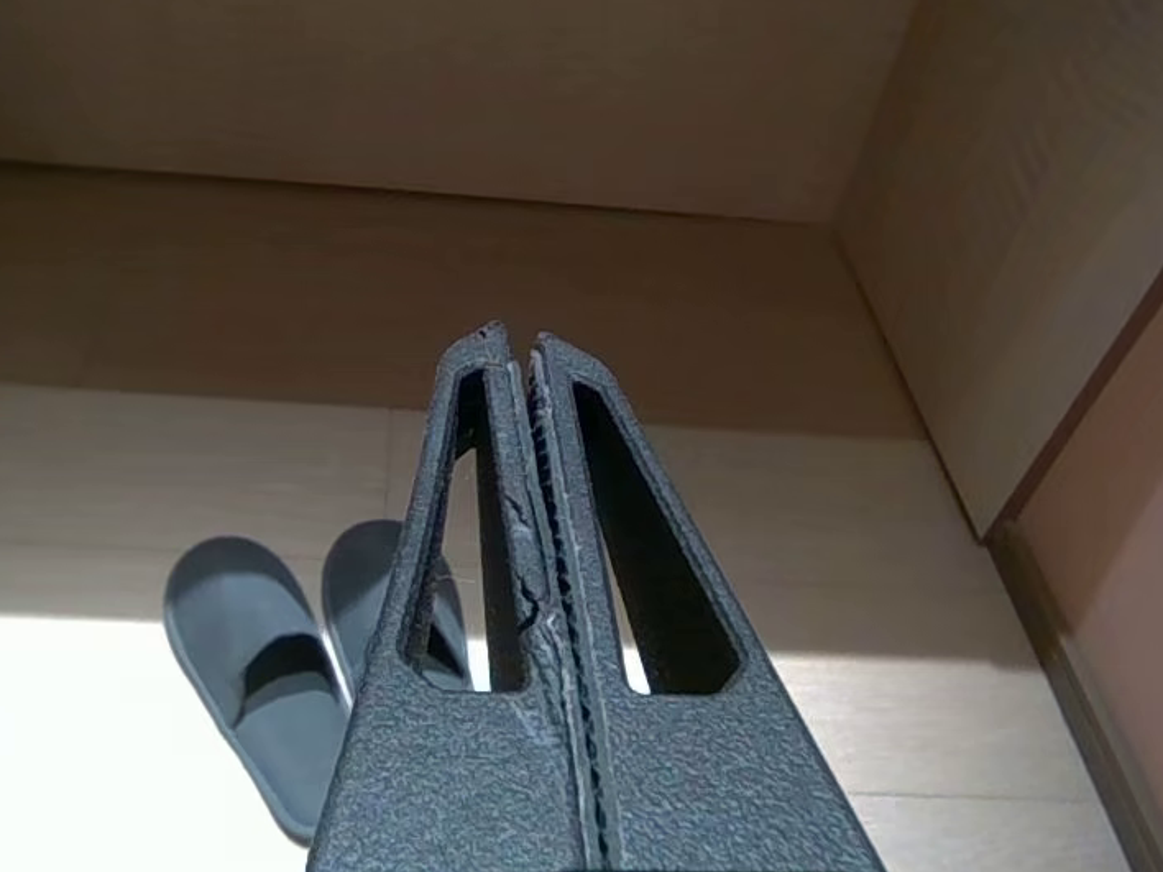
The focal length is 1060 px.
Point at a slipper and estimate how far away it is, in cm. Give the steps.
Location: (242, 628)
Edges: (212, 713), (325, 657)
Size in the image = sqrt((325 - 212)**2 + (713 - 657)**2) = 126 px
Real size ~ 9.4 cm
Distance from the camera = focal length * real size / size in the image = 1060 * 9.4 / 126 = 79.1 cm
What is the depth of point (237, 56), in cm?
122.6
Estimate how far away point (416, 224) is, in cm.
130.2
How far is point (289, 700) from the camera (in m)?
0.799
